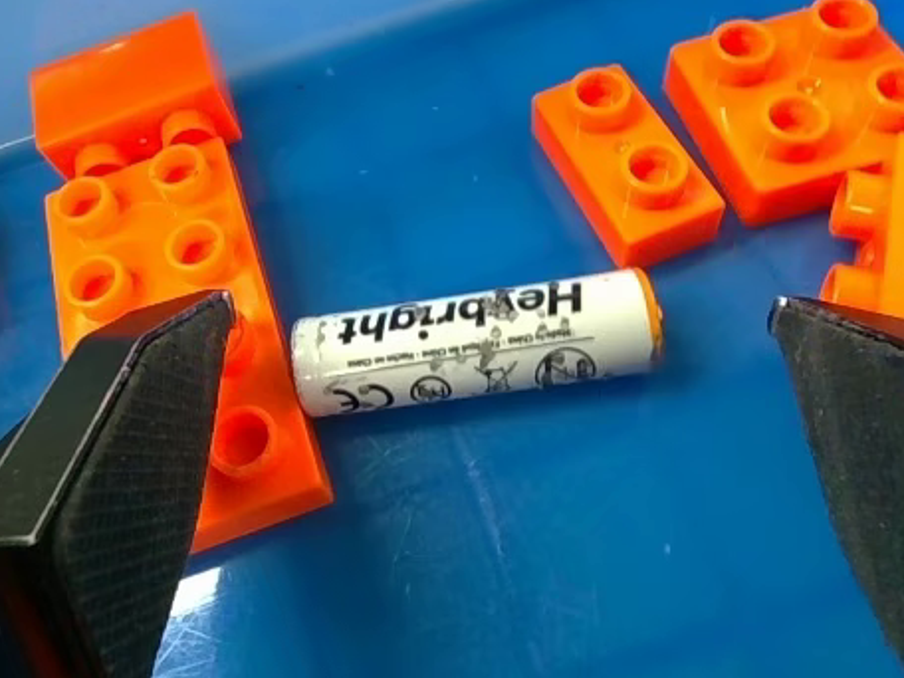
Prompt: How long is the battery in reality (centimeters)? Say it as you would aloud.
Response: five centimetres

Prompt: At what distance from the camera does the battery appear (centimeters)? Say it as you would aloud.
Response: eleven centimetres

Prompt: With the gripper opened to 3.3 centimetres, will the battery fit between the fingers? (Y/N)
Response: Y

